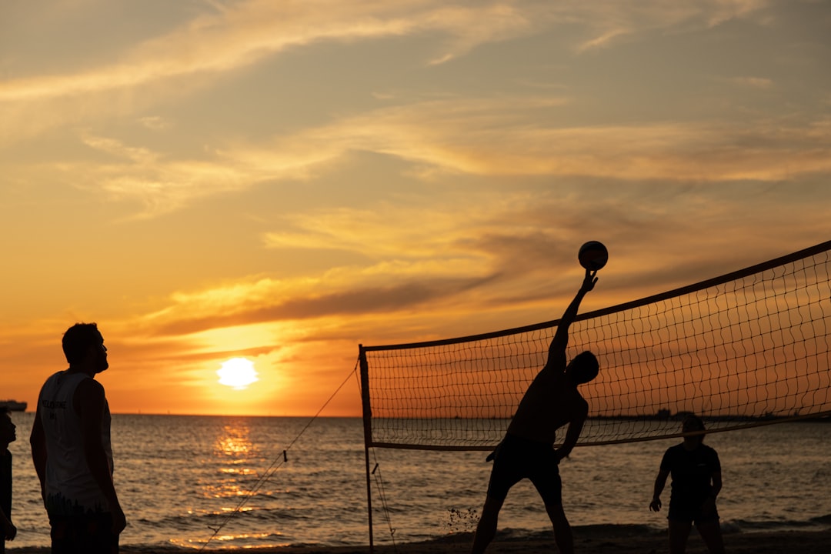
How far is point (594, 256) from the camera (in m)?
7.492
